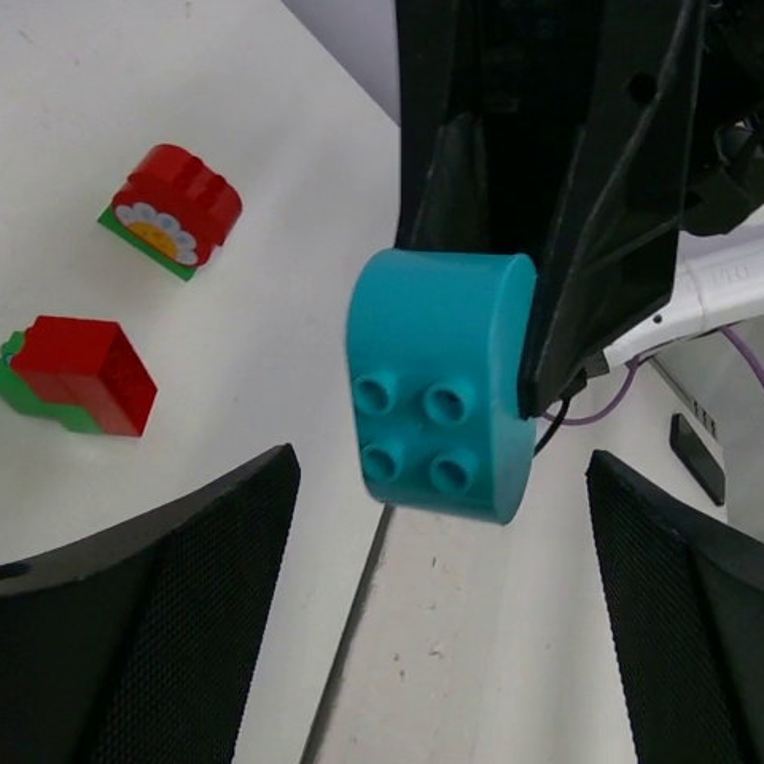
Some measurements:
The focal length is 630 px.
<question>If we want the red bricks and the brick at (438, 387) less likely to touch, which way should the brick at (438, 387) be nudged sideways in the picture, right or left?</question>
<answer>right</answer>
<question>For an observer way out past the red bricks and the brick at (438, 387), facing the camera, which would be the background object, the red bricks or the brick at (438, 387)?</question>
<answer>the brick</answer>
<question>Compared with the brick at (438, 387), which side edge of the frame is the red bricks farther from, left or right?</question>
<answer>right</answer>
